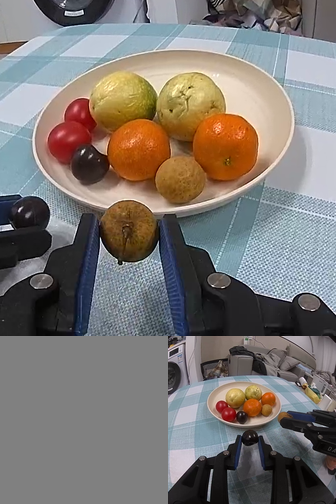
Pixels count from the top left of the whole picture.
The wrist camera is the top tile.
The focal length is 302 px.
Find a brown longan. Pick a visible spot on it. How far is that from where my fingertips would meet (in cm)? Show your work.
Where the fingertips would meet: at (130, 234), depth: about 12.9 cm
Brown longan: at (130, 229), depth: about 11.4 cm
Forward = object depth - fingertip depth = 11.4 - 12.9 = -1.5 cm
Right of the fingertips: about 0.0 cm
Down from the fingertips: about -0.7 cm
Total distance = sqrt(forward^2 + right^2 + down^2) = sqrt((-1.5)^2 + 0.0^2 + (-0.7)^2) = 1.7 cm
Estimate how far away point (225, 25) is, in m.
1.35
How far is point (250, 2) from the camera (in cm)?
121.2
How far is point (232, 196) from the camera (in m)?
0.15
